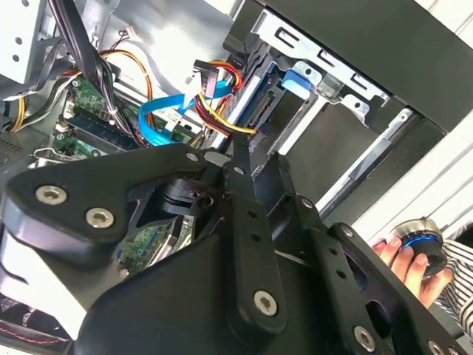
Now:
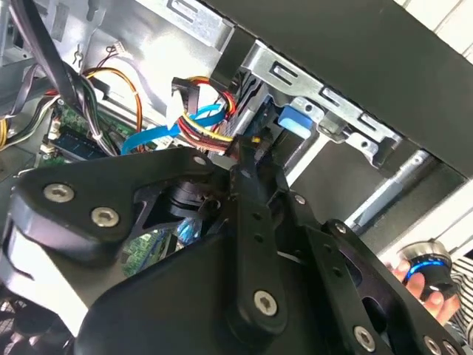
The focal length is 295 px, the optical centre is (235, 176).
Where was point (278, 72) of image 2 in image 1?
[283, 36]
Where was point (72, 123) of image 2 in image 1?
[85, 105]
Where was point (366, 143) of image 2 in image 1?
[358, 104]
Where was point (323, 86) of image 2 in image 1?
[321, 49]
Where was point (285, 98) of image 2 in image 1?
[288, 62]
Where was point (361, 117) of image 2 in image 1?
[353, 78]
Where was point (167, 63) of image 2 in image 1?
[175, 46]
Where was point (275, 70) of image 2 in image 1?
[280, 35]
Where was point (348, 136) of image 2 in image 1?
[342, 99]
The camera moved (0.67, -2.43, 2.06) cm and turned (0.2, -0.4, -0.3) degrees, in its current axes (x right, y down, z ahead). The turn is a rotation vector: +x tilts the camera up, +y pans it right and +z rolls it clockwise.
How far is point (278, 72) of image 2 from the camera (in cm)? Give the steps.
In image 1: (283, 36)
Lens distortion: small
Without the rotation = (283, 36) rotated by (-0.2, 0.4, 0.3) degrees = (286, 37)
Shift in y = 37 - 72 = -35 px
Pixels from centre = 37 - 176 = -139 px
Depth = (focal length · move down - pixels from centre · move ahead) / shift = (295 · (-2.43) - (-139) · 2.06) / (-35) = (-716.85 - (-286.34)) / (-35) = -430.51 / (-35) = 12.3 cm
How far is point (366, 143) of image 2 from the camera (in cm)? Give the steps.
In image 1: (358, 104)
Lens distortion: small
Without the rotation = (358, 104) rotated by (-0.2, 0.4, 0.3) degrees = (361, 106)
Shift in y = 106 - 143 = -37 px
Pixels from centre = 106 - 176 = -70 px
Depth = (focal length · move down - pixels from centre · move ahead) / shift = (295 · (-2.43) - (-70) · 2.06) / (-37) = (-716.85 - (-144.2)) / (-37) = -572.65 / (-37) = 15.5 cm
